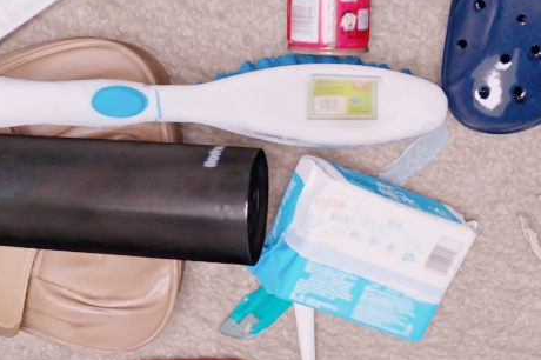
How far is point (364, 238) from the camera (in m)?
0.677
